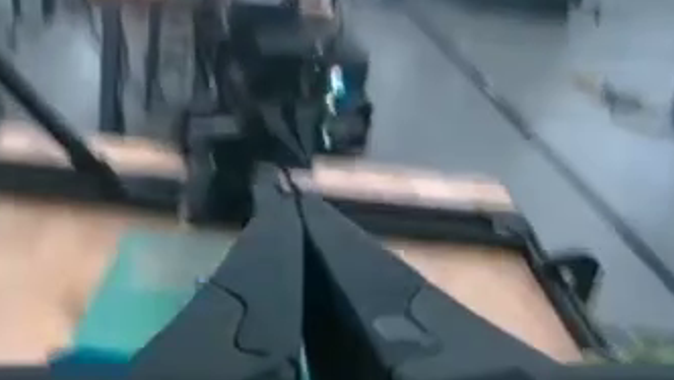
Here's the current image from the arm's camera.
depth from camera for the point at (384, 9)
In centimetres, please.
571.7

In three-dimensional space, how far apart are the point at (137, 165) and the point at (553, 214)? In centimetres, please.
238.0

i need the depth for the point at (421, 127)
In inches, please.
142.1

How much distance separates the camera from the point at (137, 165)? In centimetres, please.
87.4

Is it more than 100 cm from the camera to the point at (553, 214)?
yes

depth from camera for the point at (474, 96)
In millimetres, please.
4171

